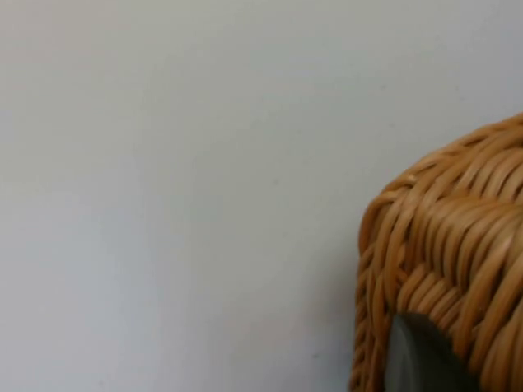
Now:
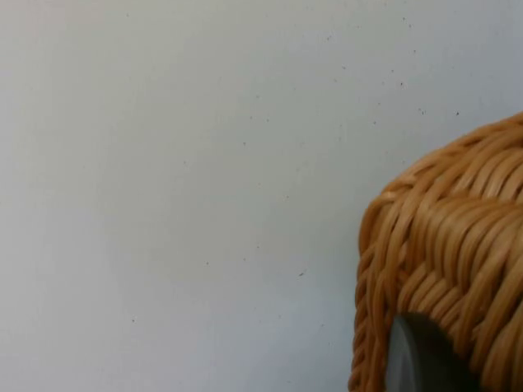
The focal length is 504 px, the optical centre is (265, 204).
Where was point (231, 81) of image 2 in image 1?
[277, 103]
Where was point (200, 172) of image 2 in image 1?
[221, 204]
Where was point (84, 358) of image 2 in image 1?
out of view
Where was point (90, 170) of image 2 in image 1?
[87, 172]
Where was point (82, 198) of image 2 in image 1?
[69, 207]
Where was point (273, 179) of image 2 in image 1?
[302, 232]
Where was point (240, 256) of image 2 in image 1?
[247, 321]
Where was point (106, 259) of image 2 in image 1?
[81, 295]
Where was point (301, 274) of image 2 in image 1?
[312, 358]
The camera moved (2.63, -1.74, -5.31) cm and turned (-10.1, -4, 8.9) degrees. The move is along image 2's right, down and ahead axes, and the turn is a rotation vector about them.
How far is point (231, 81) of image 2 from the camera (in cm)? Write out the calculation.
Match in image 1: (277, 103)
Lens distortion: small
Corrected for the turn = (277, 103) rotated by (10.1, 4, -8.9) degrees = (290, 2)
Shift in y = 2 - 81 = -79 px
Pixels from centre = 2 - 204 = -202 px
Depth = (focal length · move down - pixels from centre · move ahead) / shift = (504 · (-1.74) - (-202) · (-5.31)) / (-79) = (-876.96 - 1072.62) / (-79) = -1949.58 / (-79) = 24.7 cm
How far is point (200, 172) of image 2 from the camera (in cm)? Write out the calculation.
Match in image 1: (221, 204)
Lens distortion: small
Corrected for the turn = (221, 204) rotated by (10.1, 4, -8.9) degrees = (249, 119)
Shift in y = 119 - 172 = -53 px
Pixels from centre = 119 - 204 = -85 px
Depth = (focal length · move down - pixels from centre · move ahead) / shift = (504 · (-1.74) - (-85) · (-5.31)) / (-53) = (-876.96 - 451.35) / (-53) = -1328.31 / (-53) = 25.1 cm
